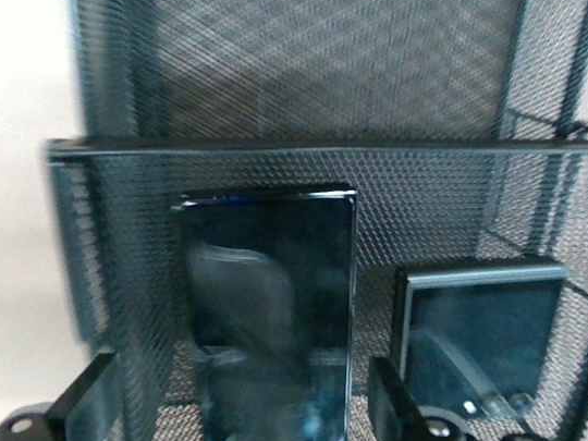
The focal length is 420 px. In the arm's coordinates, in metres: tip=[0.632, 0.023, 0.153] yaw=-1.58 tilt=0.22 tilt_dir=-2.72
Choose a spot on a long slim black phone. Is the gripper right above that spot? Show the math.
Long slim black phone: at (268, 319)
Going straight down, the gripper lands at: (245, 322)
Error right in the picture ≈ 0.010 m
Error up in the picture ≈ 0.000 m
Picture right, in the arm's axes = (cos(yaw), sin(yaw)) = (cos(-1.58), sin(-1.58)) = (-0.009, -1.000)
Picture up, in the arm's axes = (-sin(yaw), cos(yaw)) = (1.000, -0.009)
Move = error right × picture right + error up × picture up = 0.010 × (-0.009, -1.000) + 0.000 × (1.000, -0.009) = (0.000, -0.010) m
Target = tip + move = (0.632, 0.023) + (0.000, -0.010) = (0.632, 0.013) m
Distance to move = √(0.000² + (-0.010)²) = 0.010 m
Lined up (within 0.02 m)? 0.010 < 0.02, so yes
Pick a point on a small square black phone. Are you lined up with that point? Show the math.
Small square black phone: at (480, 337)
Going straight down, the gripper lands at: (245, 322)
Error right in the picture ≈ 0.112 m
Error up in the picture ≈ -0.014 m
Picture right, in the arm's axes = (cos(yaw), sin(yaw)) = (cos(-1.58), sin(-1.58)) = (-0.009, -1.000)
Picture up, in the arm's axes = (-sin(yaw), cos(yaw)) = (1.000, -0.009)
Move = error right × picture right + error up × picture up = 0.112 × (-0.009, -1.000) + (-0.014) × (1.000, -0.009) = (-0.015, -0.112) m
Target = tip + move = (0.632, 0.023) + (-0.015, -0.112) = (0.617, -0.089) m
Distance to move = √((-0.015)² + (-0.112)²) = 0.113 m
Lined up (within 0.02 m)? 0.113 ≥ 0.02, so no
